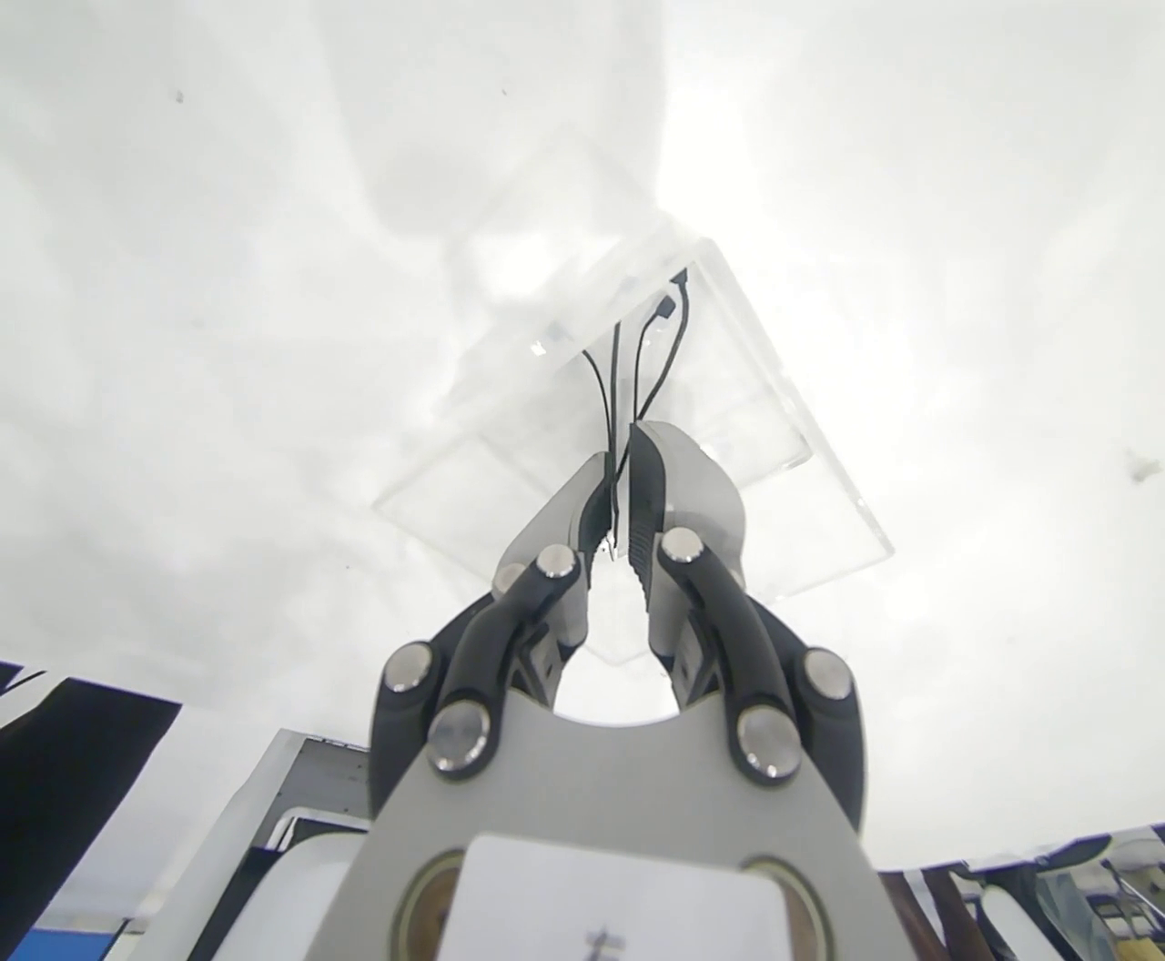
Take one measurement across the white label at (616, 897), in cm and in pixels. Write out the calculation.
Real span ≈ 3.6 cm
Edge pixels: (454, 897), (783, 897)
Apparent span = 783 - 454 = 329 px
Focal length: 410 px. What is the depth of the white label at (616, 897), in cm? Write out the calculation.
Distance from the camera = focal length * real span / apparent span = 410 * 3.6 / 329 = 4.5 cm
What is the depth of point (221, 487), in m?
0.14
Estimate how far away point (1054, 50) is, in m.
0.08
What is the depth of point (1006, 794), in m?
0.32
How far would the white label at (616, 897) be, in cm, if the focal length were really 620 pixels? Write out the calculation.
Distance from the camera = focal length * real span / apparent span = 620 * 3.6 / 329 = 6.8 cm
